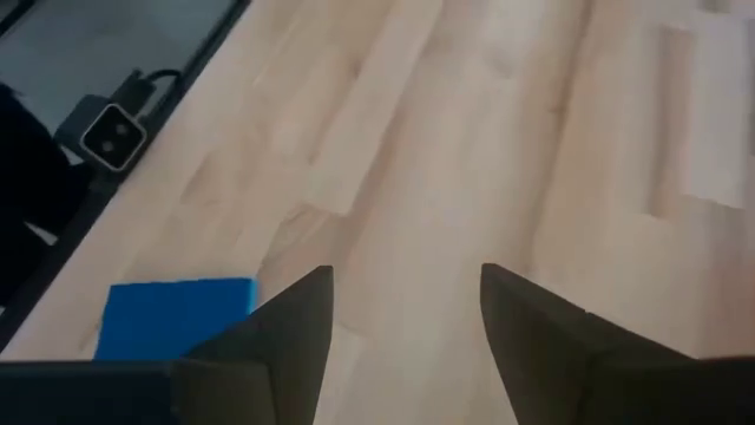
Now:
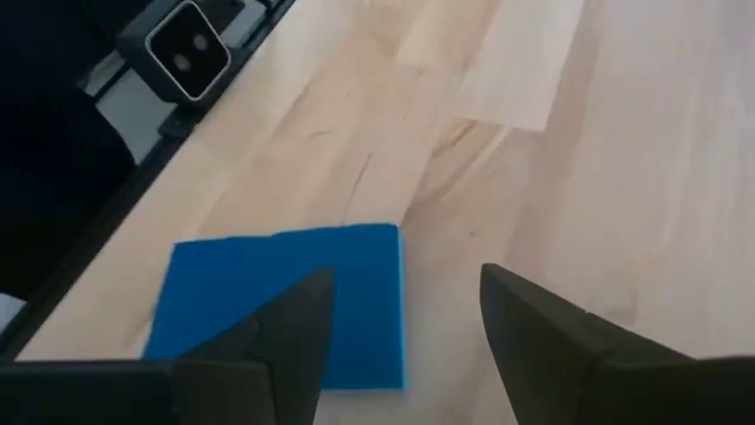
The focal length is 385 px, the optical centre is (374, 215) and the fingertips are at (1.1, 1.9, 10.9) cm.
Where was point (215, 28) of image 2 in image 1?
[131, 115]
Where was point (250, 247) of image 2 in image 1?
[164, 290]
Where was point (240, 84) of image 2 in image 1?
[153, 150]
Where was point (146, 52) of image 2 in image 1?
[80, 147]
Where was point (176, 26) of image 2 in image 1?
[102, 123]
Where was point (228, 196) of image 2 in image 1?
[147, 247]
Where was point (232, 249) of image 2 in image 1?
[153, 292]
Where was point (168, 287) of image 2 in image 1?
[107, 322]
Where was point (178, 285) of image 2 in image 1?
[117, 317]
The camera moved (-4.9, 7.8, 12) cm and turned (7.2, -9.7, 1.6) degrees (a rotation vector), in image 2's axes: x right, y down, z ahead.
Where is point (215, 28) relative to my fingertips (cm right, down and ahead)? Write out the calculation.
Match in image 1: (131, 115)
Lens distortion: small
Corrected for the turn = (131, 115) rotated by (-7.2, 9.7, -1.6) degrees = (216, 177)
Shift in y = 177 - 28 = 149 px
Pixels from centre = 177 - 215 = -38 px
Depth = (focal length * move down - pixels from centre * move ahead) / shift = (385 * 7.8 - (-38) * 12) / 149 = (3003 - (-456)) / 149 = 3459 / 149 = 23.2 cm
Right of the camera ~ -9.7 cm
Down from the camera ~ -11.4 cm
From the fingertips = (right, down, depth) - fingertips = (-9.7, -11.4, 23.2) - (1.1, 1.9, 10.9) = (-10.8, -13.3, 12.3) cm
Would the fingertips close on that exact spot? no
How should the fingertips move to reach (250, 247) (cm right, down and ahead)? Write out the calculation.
Match in image 1: (164, 290)
Lens distortion: small
Corrected for the turn = (164, 290) rotated by (-7.2, 9.7, -1.6) degrees = (240, 339)
Shift in y = 339 - 247 = 92 px
Pixels from centre = 339 - 215 = 124 px
Depth = (focal length * move down - pixels from centre * move ahead) / shift = (385 * 7.8 - 124 * 12) / 92 = (3003 - 1488) / 92 = 1515 / 92 = 16.5 cm
Right of the camera = (x - centre x) * depth / focal length = (250 - 374) * 16.5 / 385 = -5.3 cm
Down from the camera = (y - centre y) * depth / focal length = (247 - 215) * 16.5 / 385 = 1.4 cm
From the fingertips = (right, down, depth) - fingertips = (-5.3, 1.4, 16.5) - (1.1, 1.9, 10.9) = (-6.4, -0.5, 5.6) cm
Would the fingertips close on that exact spot? no
